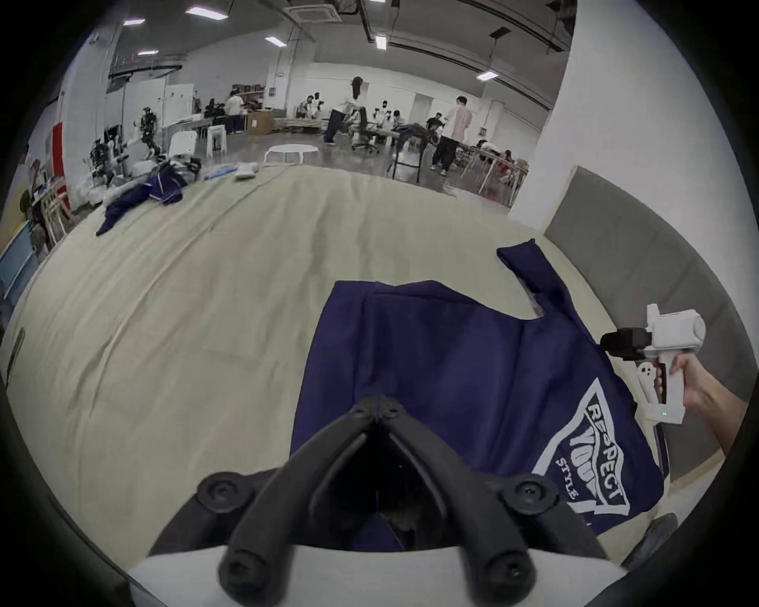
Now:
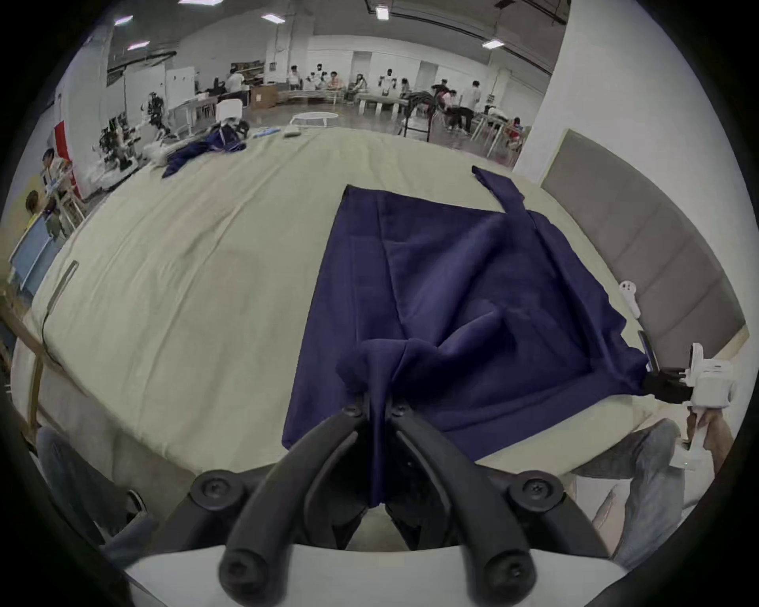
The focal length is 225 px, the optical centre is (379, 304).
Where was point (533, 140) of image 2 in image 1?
[533, 180]
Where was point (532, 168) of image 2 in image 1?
[532, 210]
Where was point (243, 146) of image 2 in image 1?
[179, 196]
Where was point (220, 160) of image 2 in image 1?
[149, 218]
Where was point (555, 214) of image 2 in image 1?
[567, 280]
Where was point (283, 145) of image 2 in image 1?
[222, 196]
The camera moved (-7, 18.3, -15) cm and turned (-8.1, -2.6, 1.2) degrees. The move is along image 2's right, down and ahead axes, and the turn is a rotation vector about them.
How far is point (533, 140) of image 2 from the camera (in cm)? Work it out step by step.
Match in image 1: (533, 180)
Lens distortion: too large to triangulate
Depth by eye ~ 100.2 cm
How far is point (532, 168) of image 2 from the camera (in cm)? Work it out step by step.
Match in image 1: (532, 210)
Lens distortion: too large to triangulate
Depth by eye ~ 105.0 cm
